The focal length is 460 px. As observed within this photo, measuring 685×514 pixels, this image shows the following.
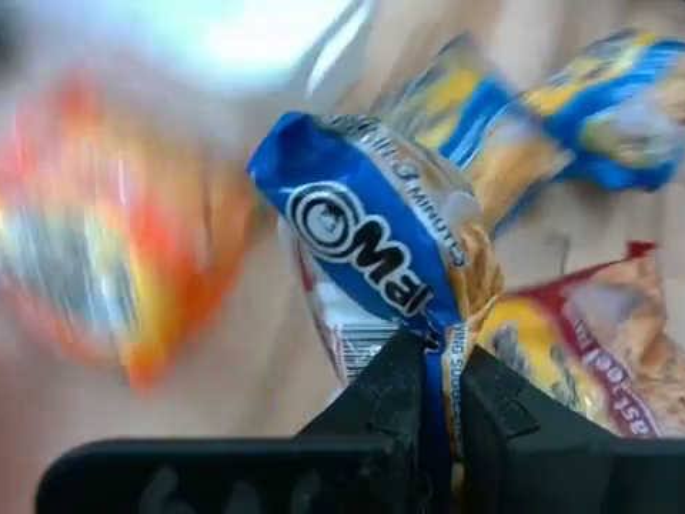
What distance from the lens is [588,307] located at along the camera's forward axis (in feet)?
0.706

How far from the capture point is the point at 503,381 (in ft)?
0.236

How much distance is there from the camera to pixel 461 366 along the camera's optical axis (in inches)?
3.12

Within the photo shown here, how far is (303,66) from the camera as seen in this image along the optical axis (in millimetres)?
306

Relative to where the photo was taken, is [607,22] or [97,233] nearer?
[97,233]

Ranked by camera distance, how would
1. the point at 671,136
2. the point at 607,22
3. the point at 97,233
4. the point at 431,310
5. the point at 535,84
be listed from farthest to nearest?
the point at 607,22
the point at 535,84
the point at 671,136
the point at 97,233
the point at 431,310

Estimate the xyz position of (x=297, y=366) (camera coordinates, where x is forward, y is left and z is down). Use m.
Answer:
(0.231, 0.022, 0.054)

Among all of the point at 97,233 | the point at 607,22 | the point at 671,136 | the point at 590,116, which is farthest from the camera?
the point at 607,22

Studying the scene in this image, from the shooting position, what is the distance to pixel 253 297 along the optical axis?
246mm

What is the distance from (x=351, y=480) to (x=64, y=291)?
0.208 metres

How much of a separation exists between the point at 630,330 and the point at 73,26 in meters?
0.380

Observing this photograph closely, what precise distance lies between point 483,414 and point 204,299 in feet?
0.567

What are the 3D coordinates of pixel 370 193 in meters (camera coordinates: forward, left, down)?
(0.091, -0.006, -0.012)

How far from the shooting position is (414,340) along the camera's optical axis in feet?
0.302

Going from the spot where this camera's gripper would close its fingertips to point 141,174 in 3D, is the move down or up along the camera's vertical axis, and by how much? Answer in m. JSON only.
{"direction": "up", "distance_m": 0.060}

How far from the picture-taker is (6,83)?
0.299 m

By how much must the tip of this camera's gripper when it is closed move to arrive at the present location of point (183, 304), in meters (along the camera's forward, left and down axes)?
(0.101, 0.089, 0.001)

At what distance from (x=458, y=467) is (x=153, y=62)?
0.312m

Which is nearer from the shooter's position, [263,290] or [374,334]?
[374,334]

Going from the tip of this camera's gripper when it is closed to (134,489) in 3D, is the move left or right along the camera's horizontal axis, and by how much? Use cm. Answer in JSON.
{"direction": "left", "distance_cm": 3.7}

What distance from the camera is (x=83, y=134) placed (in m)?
0.256

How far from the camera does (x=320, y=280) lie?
0.341 ft

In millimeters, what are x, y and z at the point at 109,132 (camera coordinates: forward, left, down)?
(268, 128, -69)

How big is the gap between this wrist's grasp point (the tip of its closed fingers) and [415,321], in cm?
1.4

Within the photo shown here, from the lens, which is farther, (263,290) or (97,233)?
(263,290)

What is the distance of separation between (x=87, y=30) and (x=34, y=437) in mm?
250

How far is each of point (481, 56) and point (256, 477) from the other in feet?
1.153
